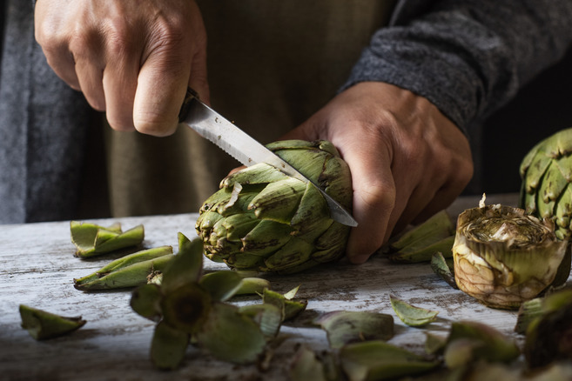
| the knife at (245, 146) observed depth (millimetres) | 449 |
